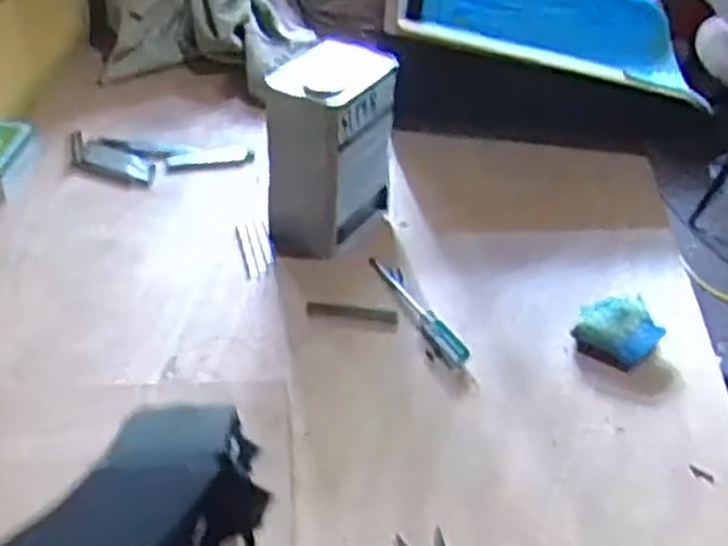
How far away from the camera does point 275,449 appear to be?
2.784 ft

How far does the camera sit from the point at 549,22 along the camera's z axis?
1.580 meters

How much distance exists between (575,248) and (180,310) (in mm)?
568

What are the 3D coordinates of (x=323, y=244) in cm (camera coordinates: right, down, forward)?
(-5.3, -3.8, 108.7)

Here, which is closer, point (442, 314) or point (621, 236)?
point (442, 314)

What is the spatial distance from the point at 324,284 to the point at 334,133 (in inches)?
7.62

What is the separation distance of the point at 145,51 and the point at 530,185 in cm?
72.8

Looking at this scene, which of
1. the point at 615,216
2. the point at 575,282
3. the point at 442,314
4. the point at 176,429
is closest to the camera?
the point at 176,429

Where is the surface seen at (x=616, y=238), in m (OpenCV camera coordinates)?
(0.367, -0.050, 1.221)

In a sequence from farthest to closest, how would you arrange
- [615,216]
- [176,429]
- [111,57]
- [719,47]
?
[719,47], [111,57], [615,216], [176,429]

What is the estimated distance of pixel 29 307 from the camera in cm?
99.4

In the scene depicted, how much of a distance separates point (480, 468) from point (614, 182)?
0.593 meters

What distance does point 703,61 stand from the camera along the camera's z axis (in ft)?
8.292

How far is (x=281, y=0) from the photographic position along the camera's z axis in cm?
175.0

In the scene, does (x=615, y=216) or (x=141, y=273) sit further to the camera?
(x=615, y=216)

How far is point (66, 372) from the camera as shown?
3.003 feet

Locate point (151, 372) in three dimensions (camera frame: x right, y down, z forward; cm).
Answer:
(-24.0, 11.2, 93.1)

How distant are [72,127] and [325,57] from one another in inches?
21.19

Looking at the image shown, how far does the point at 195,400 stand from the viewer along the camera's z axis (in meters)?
0.890

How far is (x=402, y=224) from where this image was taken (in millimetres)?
1167

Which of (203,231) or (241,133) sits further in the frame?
(241,133)

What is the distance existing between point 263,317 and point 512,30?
901 mm

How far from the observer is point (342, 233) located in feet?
3.661
